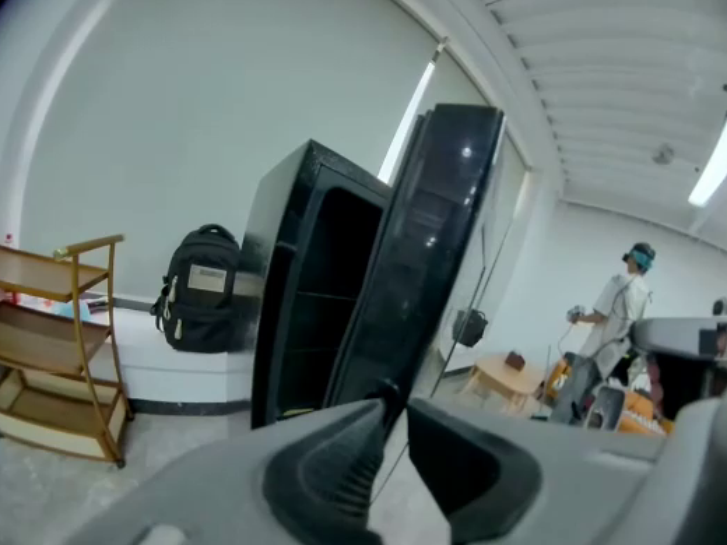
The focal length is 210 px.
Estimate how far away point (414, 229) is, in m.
0.103
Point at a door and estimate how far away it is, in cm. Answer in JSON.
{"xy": [428, 249], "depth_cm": 10.3}
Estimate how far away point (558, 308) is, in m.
2.613
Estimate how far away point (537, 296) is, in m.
2.814
